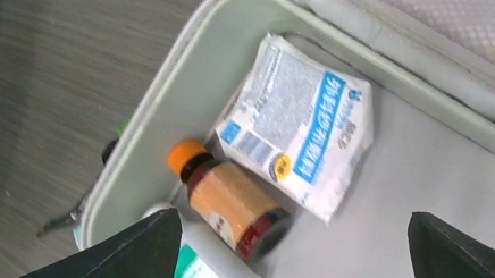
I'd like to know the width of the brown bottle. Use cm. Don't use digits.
four centimetres
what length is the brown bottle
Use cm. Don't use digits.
ten centimetres
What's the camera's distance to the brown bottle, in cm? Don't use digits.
twenty-nine centimetres
